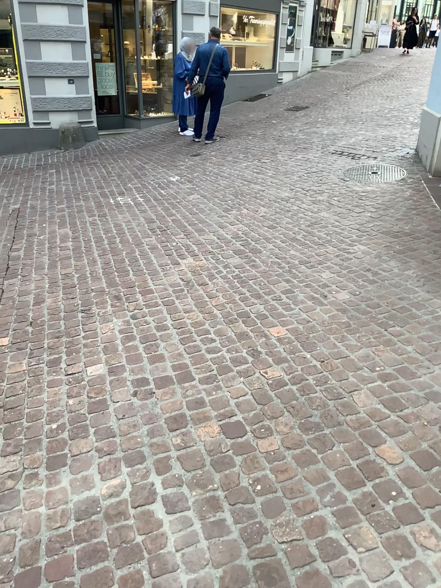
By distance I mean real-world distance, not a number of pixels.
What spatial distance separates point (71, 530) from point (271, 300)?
1.85 meters

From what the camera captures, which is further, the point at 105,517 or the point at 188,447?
the point at 188,447

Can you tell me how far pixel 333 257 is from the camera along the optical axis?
3.75 metres

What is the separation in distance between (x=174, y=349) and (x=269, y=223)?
2133mm

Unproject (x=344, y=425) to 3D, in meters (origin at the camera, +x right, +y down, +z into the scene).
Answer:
(0.53, 0.59, 2.09)

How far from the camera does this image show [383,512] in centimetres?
168

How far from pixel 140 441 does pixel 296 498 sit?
704 mm

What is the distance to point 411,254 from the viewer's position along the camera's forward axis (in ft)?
12.2

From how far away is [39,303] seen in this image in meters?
3.37

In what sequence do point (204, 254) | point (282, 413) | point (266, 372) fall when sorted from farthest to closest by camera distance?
point (204, 254) → point (266, 372) → point (282, 413)

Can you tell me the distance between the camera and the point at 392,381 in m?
2.35

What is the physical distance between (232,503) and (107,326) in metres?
1.53

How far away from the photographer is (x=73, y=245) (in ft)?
14.3

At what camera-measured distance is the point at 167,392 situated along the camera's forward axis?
237 cm

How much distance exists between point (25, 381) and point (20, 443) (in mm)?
478

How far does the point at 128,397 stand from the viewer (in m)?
2.35

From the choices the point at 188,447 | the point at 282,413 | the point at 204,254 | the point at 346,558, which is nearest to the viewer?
the point at 346,558

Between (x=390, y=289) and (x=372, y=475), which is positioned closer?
(x=372, y=475)

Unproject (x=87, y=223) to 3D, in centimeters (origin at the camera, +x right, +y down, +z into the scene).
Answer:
(-133, -65, 492)

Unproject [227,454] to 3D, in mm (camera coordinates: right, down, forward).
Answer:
(32, 677, 1974)

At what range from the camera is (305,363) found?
252cm

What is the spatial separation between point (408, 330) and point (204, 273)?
1496 mm

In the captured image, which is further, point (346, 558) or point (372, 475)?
point (372, 475)
